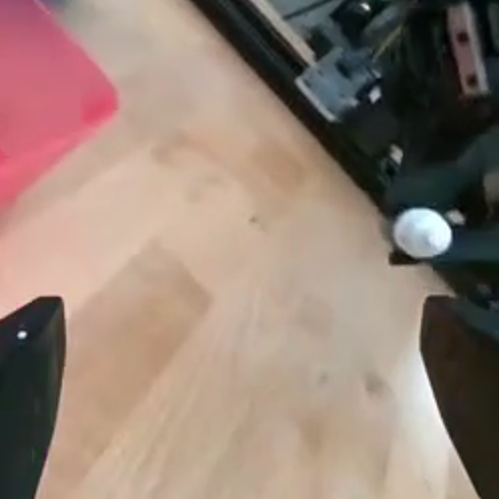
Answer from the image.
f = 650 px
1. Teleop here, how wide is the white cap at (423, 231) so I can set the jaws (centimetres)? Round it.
2 centimetres
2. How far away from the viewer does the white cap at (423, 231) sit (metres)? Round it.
About 0.24 metres from the camera.
